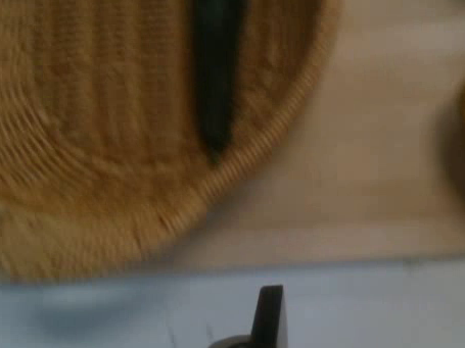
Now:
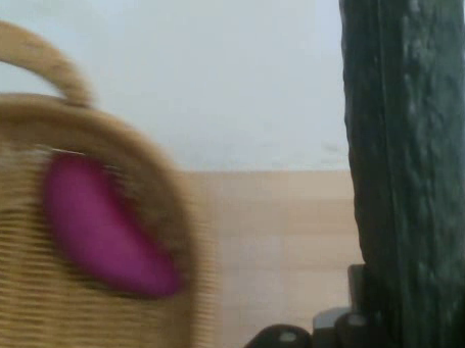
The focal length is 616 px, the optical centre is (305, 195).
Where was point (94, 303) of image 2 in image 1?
out of view
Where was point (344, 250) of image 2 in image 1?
out of view
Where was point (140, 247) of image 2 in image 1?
out of view
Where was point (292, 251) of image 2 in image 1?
out of view
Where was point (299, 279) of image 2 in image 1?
out of view
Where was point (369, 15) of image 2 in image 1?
out of view
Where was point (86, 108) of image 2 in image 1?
out of view
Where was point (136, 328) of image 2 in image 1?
out of view
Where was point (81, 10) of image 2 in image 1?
out of view
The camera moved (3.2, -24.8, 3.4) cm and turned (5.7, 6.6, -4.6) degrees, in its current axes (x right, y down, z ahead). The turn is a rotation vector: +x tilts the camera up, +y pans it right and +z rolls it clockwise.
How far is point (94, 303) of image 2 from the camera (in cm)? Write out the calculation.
In image 1: out of view, so can't triangulate
Depth by eye: about 39.1 cm
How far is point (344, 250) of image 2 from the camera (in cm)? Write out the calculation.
In image 1: out of view, so can't triangulate
Depth by eye: about 40.6 cm
